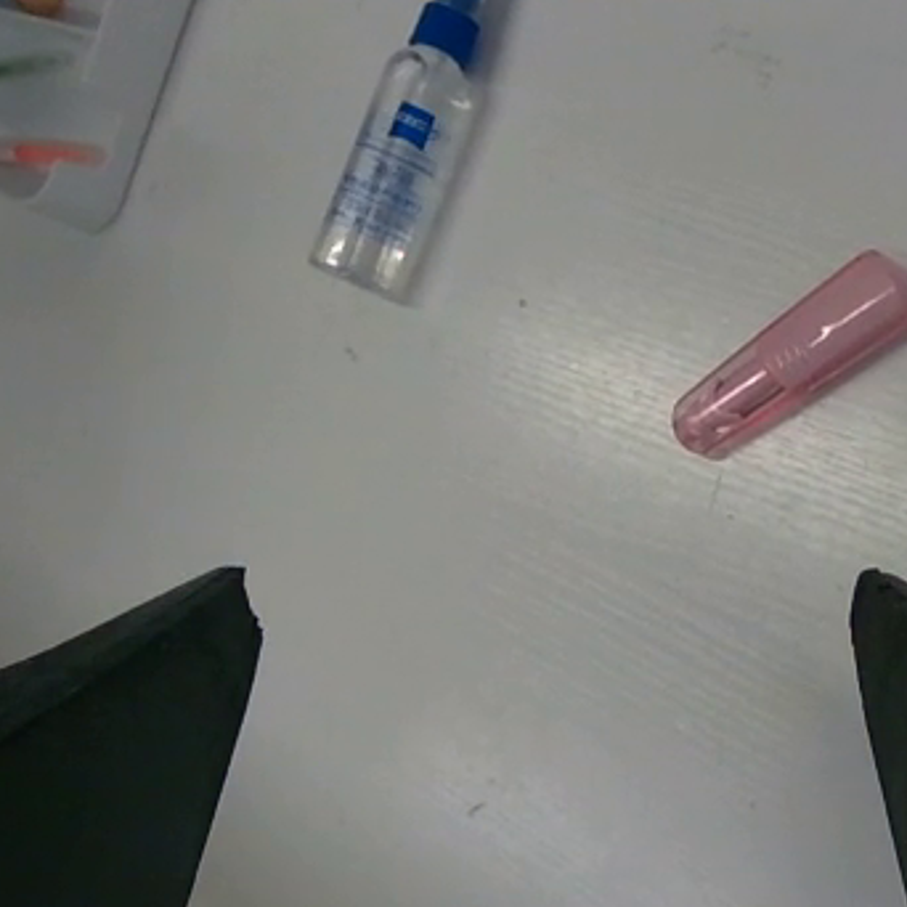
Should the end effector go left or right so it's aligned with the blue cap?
Left

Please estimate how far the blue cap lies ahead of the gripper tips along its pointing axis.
About 0.284 m

